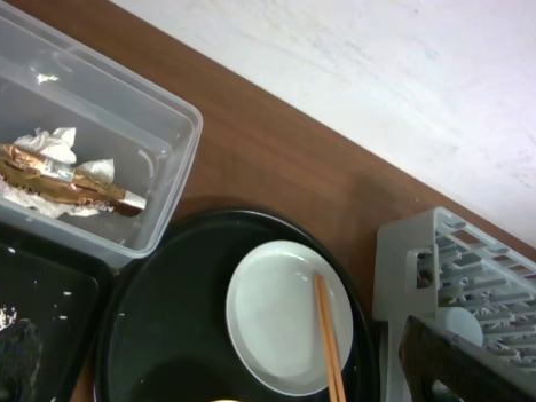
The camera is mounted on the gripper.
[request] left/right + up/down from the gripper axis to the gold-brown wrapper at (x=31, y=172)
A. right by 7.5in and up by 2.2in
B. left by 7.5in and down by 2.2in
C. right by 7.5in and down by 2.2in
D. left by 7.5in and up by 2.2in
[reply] B. left by 7.5in and down by 2.2in
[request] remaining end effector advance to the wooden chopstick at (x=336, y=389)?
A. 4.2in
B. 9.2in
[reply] B. 9.2in
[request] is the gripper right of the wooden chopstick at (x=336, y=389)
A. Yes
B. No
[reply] B. No
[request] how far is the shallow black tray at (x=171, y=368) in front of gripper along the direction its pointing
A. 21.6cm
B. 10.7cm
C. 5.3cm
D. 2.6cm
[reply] A. 21.6cm
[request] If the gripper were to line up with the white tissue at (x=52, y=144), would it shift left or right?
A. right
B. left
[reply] B. left
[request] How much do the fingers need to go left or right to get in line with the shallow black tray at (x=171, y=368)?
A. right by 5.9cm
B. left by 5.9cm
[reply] B. left by 5.9cm
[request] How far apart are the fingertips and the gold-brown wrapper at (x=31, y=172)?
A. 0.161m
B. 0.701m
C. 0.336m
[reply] C. 0.336m
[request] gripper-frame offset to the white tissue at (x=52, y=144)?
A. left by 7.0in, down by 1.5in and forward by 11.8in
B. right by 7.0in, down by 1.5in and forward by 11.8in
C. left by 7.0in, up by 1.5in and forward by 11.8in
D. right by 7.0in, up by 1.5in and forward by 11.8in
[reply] A. left by 7.0in, down by 1.5in and forward by 11.8in
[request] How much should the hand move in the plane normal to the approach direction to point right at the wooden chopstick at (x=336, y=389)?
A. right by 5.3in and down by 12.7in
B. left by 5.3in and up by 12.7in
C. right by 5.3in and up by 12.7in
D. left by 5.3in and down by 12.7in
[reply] A. right by 5.3in and down by 12.7in
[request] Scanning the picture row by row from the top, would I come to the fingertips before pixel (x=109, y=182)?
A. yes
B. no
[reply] B. no
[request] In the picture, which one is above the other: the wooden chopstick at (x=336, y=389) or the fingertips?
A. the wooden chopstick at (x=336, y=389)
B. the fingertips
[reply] B. the fingertips
